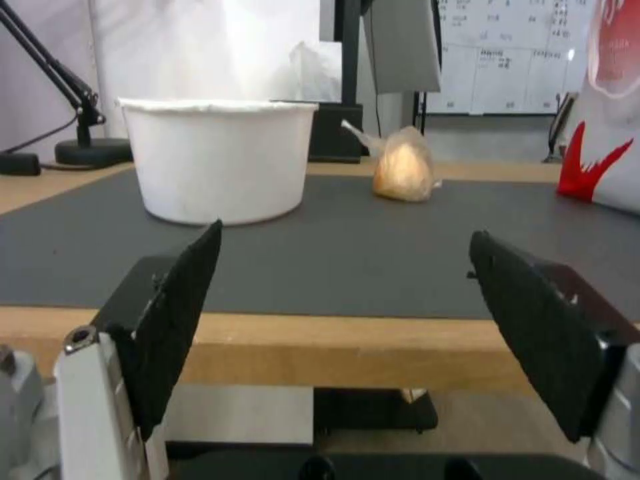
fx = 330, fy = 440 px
front-most of pixel 563,63, pixel 428,414 = pixel 428,414
farther from lens, pixel 171,322 or pixel 253,43 = pixel 253,43
camera depth of pixel 19,190 = 17 inches
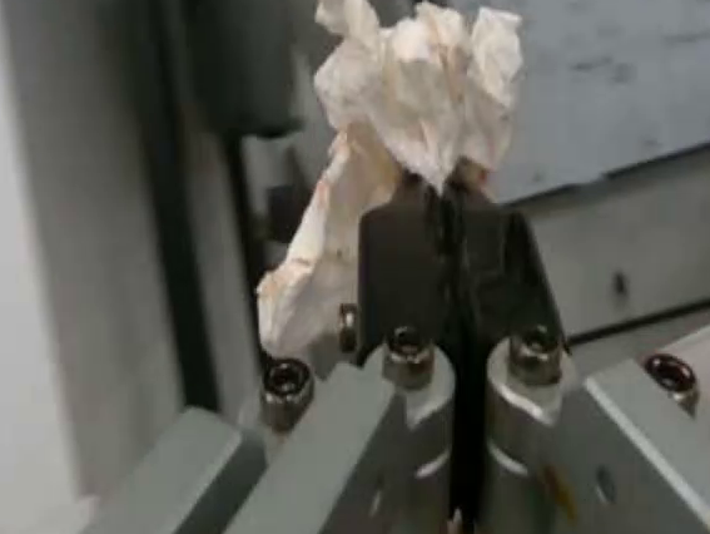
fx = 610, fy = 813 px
front-most of pixel 102,419, pixel 648,241 = pixel 102,419
farther from lens, pixel 20,97 or pixel 551,199 = pixel 551,199
camera depth of pixel 650,253 = 109 inches
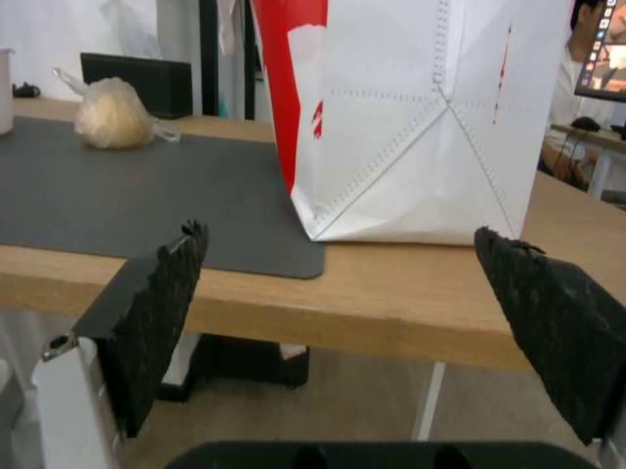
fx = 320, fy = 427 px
front-most of pixel 15,190, pixel 383,200 = pixel 383,200
farther from lens, pixel 606,89 or pixel 319,126 = pixel 606,89
camera depth of pixel 602,51 = 38 inches
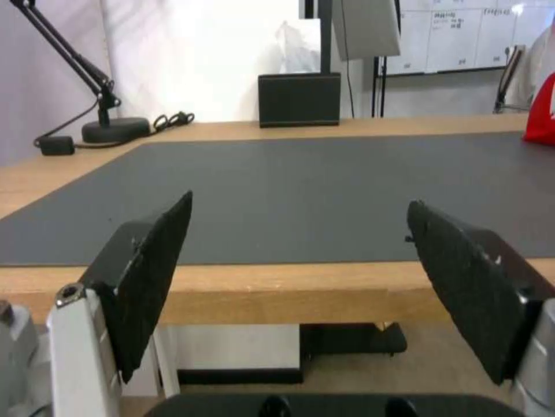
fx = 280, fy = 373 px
front-most of pixel 437,314, pixel 465,92 = pixel 437,314
farther from lens, pixel 339,213 or pixel 377,110 = pixel 377,110
camera depth of pixel 213,344 = 43 inches
